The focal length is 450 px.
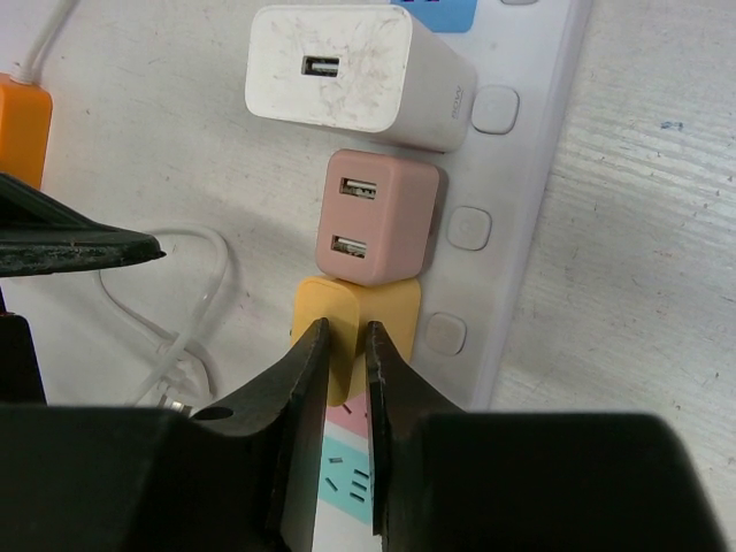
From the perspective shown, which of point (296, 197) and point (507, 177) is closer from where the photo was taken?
point (507, 177)

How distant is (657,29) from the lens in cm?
15.5

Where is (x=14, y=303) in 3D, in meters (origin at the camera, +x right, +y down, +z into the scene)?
(-0.327, 0.019, 0.410)

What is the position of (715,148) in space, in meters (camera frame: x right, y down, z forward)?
(0.118, -0.046, 0.152)

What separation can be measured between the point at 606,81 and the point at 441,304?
0.336 ft

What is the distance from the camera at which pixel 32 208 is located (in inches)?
5.52

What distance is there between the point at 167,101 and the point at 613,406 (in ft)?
0.960

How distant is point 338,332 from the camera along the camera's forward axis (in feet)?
0.480

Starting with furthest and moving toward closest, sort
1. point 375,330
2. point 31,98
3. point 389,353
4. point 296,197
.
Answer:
point 31,98, point 296,197, point 375,330, point 389,353

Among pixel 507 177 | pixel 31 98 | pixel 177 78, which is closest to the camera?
pixel 507 177

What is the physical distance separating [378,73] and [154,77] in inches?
8.91

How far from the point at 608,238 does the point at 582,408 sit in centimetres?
7.0

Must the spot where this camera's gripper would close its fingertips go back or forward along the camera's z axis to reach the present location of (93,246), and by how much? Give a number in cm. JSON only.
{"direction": "back", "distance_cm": 3.9}

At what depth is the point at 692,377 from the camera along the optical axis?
16.4 cm

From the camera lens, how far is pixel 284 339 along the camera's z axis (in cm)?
25.6

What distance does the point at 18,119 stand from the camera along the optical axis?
12.87 inches

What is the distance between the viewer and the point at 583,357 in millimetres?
181

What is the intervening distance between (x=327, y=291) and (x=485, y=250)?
0.200ft

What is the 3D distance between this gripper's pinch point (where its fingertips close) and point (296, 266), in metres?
0.105

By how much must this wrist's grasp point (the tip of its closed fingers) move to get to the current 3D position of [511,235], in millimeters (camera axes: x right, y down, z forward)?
(57, -33, 10)

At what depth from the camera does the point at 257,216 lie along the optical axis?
25.4cm

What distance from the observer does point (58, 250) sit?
0.354 ft

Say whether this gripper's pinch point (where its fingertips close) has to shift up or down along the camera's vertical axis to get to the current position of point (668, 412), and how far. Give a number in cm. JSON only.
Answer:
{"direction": "down", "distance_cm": 3.3}

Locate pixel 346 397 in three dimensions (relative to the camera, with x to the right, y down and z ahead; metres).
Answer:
(-0.007, 0.038, 0.149)

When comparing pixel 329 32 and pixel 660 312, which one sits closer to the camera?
pixel 329 32

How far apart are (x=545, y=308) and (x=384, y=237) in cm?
9.0

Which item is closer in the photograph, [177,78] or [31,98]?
[177,78]
